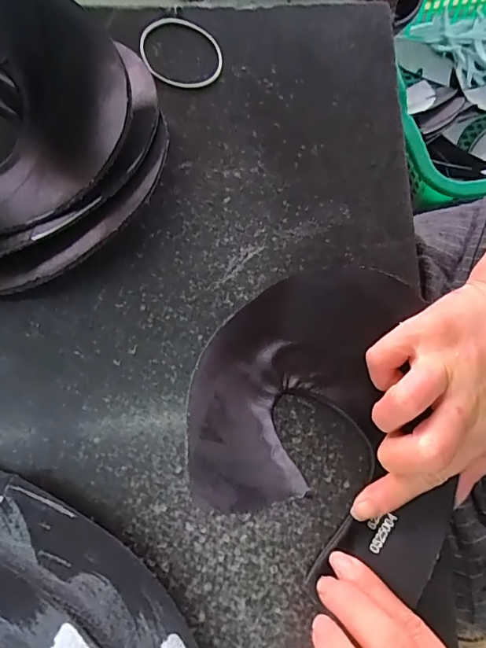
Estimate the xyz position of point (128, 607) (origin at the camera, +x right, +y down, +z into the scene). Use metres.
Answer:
(-0.054, 0.134, 0.215)

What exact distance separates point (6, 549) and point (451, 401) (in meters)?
0.223

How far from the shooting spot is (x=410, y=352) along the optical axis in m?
0.233

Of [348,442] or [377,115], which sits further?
[377,115]

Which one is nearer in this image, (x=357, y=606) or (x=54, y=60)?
(x=357, y=606)

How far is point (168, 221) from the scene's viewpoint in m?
0.279

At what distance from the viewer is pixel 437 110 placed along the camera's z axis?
57.5 cm

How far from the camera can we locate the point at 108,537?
22.4cm

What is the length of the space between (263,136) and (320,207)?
6.0cm

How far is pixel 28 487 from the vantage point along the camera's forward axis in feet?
0.746

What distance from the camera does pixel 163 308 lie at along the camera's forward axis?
10.53 inches

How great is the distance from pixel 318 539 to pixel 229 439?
3.78 inches

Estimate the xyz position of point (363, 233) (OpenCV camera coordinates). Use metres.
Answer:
(0.074, -0.055, 0.278)

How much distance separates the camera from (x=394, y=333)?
0.785 feet

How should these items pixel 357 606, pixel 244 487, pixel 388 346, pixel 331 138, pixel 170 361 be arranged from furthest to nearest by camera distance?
1. pixel 331 138
2. pixel 170 361
3. pixel 388 346
4. pixel 357 606
5. pixel 244 487

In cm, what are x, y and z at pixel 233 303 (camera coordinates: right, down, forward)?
(-0.5, -1.2, 26.8)

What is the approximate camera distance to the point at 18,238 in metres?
0.253

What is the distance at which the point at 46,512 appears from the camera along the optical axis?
0.225 meters

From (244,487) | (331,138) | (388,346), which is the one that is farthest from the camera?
(331,138)

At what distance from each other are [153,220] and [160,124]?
5.5cm

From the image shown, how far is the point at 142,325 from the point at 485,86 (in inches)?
27.05

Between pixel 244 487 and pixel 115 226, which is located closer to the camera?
pixel 244 487

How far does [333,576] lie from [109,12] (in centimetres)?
37.1
